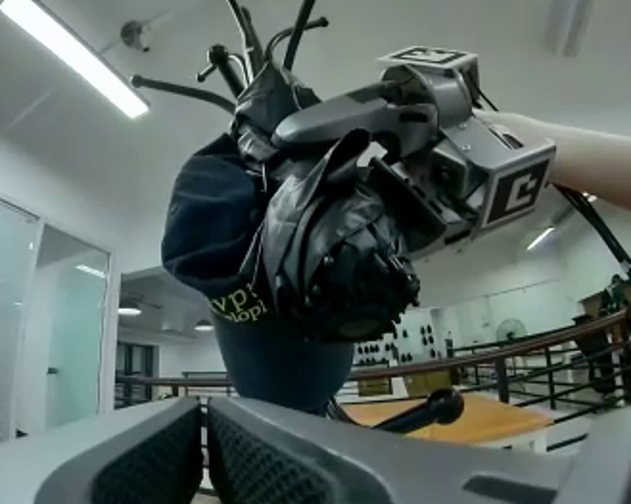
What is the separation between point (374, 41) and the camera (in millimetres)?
2556

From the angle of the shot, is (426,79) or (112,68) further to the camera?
(112,68)

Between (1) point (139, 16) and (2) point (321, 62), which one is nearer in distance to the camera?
(1) point (139, 16)

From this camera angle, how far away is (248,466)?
0.08 m

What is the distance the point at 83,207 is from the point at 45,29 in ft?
6.57

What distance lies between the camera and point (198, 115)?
259.7 centimetres

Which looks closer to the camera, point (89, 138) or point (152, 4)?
point (152, 4)

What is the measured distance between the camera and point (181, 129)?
2640 millimetres

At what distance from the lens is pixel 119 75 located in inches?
58.41

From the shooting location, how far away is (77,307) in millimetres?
2370

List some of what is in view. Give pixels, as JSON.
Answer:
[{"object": "umbrella", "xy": [340, 253]}]

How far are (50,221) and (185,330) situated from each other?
4574 millimetres

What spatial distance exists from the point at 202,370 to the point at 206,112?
5692 mm

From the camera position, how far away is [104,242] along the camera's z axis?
2.60 metres

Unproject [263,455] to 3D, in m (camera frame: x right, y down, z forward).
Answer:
(-0.011, 0.059, 0.074)

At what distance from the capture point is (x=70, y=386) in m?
2.13

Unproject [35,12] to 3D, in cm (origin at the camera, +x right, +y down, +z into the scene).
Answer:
(-141.0, -144.2, 83.1)

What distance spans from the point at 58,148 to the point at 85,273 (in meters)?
1.45
